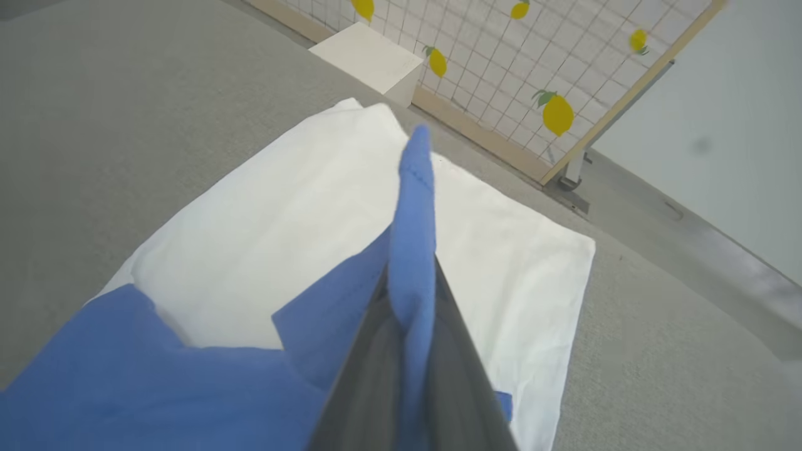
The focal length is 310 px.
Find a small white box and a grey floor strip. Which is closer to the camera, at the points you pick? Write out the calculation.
Small white box: pixel (369, 56), depth ≈ 79.6 cm
Grey floor strip: pixel (689, 231), depth ≈ 100.0 cm
Comparison: 79.6 < 100.0
Closer to the camera: small white box
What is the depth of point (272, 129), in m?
0.315
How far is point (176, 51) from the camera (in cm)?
34.4
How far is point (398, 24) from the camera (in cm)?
80.8
